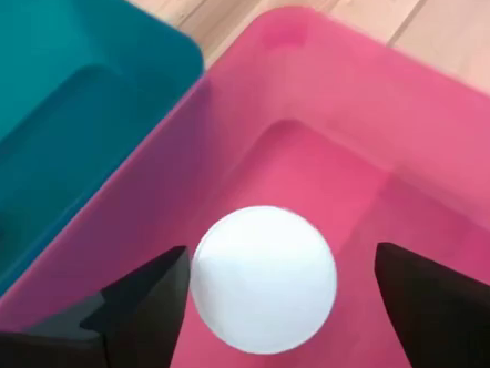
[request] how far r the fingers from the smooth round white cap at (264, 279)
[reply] Approximately 0.8cm.
